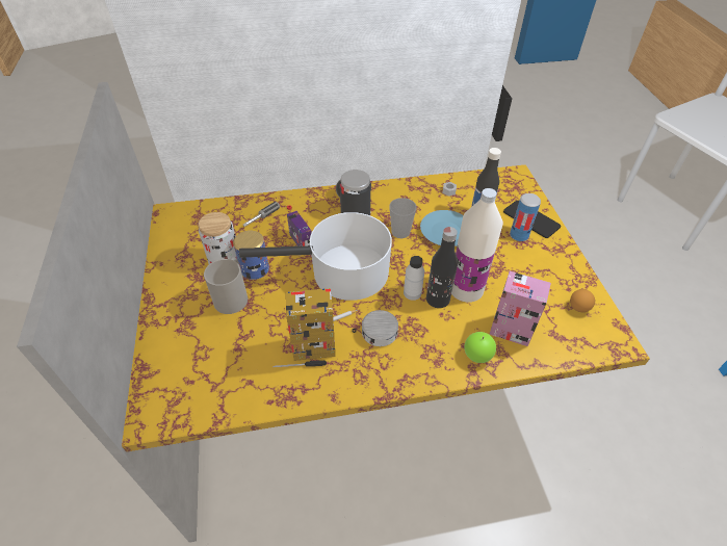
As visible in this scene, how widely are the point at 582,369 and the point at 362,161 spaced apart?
3.629ft

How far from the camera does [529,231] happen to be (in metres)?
1.403

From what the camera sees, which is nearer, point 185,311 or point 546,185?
point 185,311

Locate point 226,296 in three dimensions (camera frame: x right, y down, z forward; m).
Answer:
(-0.319, 0.056, 1.207)

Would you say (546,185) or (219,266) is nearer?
(219,266)

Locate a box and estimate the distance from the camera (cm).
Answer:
(299, 229), 134.3 cm

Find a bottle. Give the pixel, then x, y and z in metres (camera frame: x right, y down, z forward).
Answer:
(443, 270), at (0.181, -0.005, 1.169)

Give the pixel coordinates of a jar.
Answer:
(216, 236)

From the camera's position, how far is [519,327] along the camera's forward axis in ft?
3.805

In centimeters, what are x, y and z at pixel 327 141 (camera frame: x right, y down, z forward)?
(-12.8, -46.2, 182.9)

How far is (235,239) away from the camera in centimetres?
126.9

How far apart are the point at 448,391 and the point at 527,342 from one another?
22.6 cm

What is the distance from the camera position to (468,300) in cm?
127.8

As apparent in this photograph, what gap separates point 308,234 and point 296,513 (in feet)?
2.780

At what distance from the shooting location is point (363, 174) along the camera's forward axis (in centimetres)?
141.0

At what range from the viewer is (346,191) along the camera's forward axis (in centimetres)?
138.9

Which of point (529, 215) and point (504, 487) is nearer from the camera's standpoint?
point (529, 215)

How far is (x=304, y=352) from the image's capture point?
114.6 cm

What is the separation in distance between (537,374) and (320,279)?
55.1 cm

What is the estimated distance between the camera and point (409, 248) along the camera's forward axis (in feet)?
4.622
